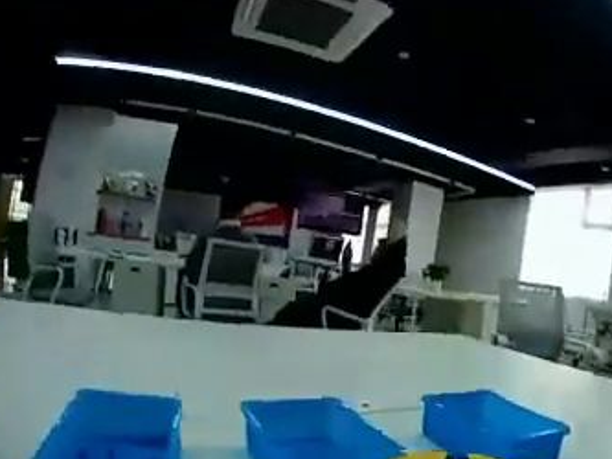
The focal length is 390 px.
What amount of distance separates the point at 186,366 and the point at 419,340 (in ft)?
2.372

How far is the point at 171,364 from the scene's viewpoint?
63.0 cm

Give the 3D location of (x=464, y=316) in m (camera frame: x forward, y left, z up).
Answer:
(4.030, -1.768, -0.990)

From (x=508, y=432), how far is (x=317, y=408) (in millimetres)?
262

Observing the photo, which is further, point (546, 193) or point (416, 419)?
point (546, 193)

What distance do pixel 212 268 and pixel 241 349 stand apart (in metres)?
1.903

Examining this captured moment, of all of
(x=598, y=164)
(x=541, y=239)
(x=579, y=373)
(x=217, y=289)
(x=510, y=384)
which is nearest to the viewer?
(x=510, y=384)

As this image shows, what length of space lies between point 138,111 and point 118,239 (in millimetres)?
1982

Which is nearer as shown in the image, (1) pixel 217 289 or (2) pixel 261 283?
(1) pixel 217 289

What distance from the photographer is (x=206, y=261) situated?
2593 millimetres

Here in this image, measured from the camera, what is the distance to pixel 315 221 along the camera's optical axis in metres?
3.525

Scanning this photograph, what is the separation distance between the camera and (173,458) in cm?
26.6

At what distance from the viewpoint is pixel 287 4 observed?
220.7 cm

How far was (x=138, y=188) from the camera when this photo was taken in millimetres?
3733

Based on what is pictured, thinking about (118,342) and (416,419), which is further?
(118,342)

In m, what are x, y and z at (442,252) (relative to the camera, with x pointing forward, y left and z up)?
(5.145, -1.887, -0.313)

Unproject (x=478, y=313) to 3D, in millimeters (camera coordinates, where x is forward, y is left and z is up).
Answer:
(3882, -1884, -922)

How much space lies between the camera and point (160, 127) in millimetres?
3941

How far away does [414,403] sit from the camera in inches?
22.00

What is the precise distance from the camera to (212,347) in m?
0.775

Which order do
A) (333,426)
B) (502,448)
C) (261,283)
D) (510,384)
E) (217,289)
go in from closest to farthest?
(502,448), (333,426), (510,384), (217,289), (261,283)

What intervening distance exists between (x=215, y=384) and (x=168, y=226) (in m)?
4.566

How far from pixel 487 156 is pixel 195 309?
380.8cm
